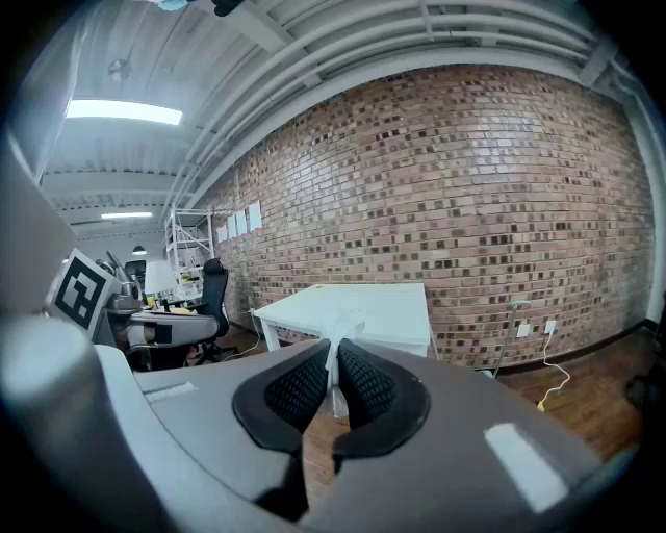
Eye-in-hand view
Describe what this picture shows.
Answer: A wide-angle view from a robot gripper shows its black fingers holding a whitish, translucent item in front of a white table, with a brick wall and an office chair in the room beyond.
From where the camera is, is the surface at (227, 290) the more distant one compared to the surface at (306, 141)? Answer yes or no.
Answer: yes
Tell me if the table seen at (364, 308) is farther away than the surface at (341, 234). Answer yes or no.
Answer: no
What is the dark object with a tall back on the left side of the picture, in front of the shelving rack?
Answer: A black office chair
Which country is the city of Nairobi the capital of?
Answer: Nairobi is the capital of Kenya.
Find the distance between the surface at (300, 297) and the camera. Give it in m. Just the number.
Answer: 0.947
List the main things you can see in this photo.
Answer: Gripper, white table, brick wall, office chair, shelving rack, papers, ceiling lights, cables
